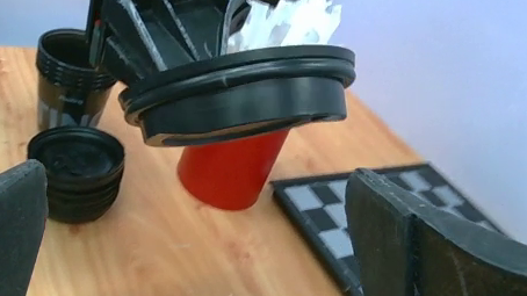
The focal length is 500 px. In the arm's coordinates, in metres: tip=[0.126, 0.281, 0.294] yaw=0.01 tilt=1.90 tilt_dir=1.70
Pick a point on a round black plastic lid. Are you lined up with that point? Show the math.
Round black plastic lid: pixel (232, 96)
Where the gripper would land if lowered straight down: below the picture
Error right in the picture ≈ 0.007 m
Error up in the picture ≈ 0.030 m
Picture right, in the arm's axes = (cos(yaw), sin(yaw)) = (cos(0.01), sin(0.01)) = (1.000, 0.010)
Picture up, in the arm's axes = (-sin(yaw), cos(yaw)) = (-0.010, 1.000)
Move = error right × picture right + error up × picture up = 0.007 × (1.000, 0.010) + 0.030 × (-0.010, 1.000) = (0.007, 0.030) m
Goal = tip + move = (0.126, 0.281) + (0.007, 0.030) = (0.133, 0.311) m
Length of the move = √(0.007² + 0.030²) = 0.031 m
Lined up (within 0.02 m)? 0.031 ≥ 0.02, so no
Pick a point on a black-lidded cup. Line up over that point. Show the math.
Black-lidded cup: pixel (74, 85)
Where the gripper would land if lowered straight down: below the picture
Error right in the picture ≈ -0.090 m
Error up in the picture ≈ 0.329 m
Picture right, in the arm's axes = (cos(yaw), sin(yaw)) = (cos(0.01), sin(0.01)) = (1.000, 0.010)
Picture up, in the arm's axes = (-sin(yaw), cos(yaw)) = (-0.010, 1.000)
Move = error right × picture right + error up × picture up = -0.090 × (1.000, 0.010) + 0.329 × (-0.010, 1.000) = (-0.093, 0.328) m
Goal = tip + move = (0.126, 0.281) + (-0.093, 0.328) = (0.033, 0.609) m
Length of the move = √((-0.093)² + 0.328²) = 0.341 m
Already lined up (within 0.02 m)? 0.341 ≥ 0.02, so no
